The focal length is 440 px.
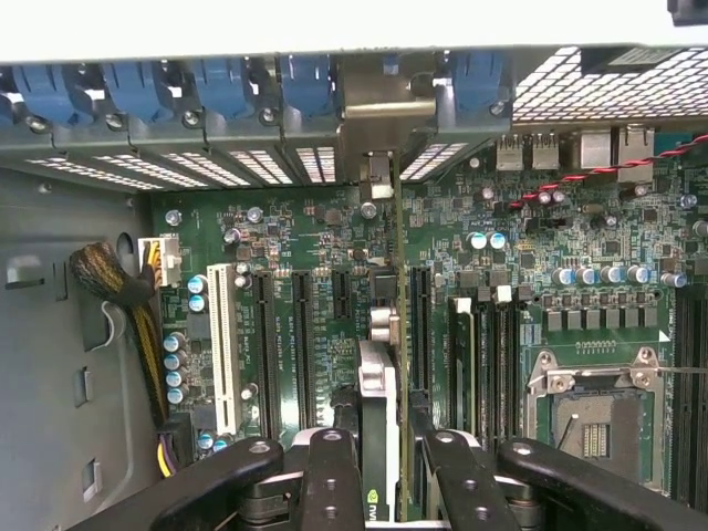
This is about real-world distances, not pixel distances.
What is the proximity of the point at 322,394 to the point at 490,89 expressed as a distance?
0.175 metres

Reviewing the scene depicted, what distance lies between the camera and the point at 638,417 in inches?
9.32

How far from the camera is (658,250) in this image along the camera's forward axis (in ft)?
0.761

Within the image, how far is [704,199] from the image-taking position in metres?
0.231

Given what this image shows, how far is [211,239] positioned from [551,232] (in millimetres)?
178

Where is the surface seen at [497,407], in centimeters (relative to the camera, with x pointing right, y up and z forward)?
(7.8, -7.4, 23.4)

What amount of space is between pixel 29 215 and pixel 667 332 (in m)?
0.300

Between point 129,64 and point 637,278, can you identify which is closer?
point 129,64

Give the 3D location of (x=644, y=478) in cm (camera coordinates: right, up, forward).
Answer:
(16.2, -11.6, 24.0)

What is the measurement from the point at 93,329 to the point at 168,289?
0.052 m

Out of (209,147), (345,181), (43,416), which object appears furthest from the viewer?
(345,181)

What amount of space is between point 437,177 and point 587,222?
0.085 m

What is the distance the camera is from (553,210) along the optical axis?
0.227 m

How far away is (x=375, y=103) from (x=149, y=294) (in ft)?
0.411

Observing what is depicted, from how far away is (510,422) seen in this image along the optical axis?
23.5cm

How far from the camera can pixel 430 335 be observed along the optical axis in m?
0.228

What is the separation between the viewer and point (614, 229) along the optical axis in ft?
0.755

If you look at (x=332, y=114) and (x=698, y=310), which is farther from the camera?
(x=698, y=310)

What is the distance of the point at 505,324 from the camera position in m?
0.229

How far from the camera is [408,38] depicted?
2.93 inches

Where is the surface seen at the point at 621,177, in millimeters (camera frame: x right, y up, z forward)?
(124, 43, 199)

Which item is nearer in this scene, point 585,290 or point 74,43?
point 74,43

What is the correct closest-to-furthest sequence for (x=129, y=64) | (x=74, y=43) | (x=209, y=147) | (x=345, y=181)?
(x=74, y=43) → (x=129, y=64) → (x=209, y=147) → (x=345, y=181)
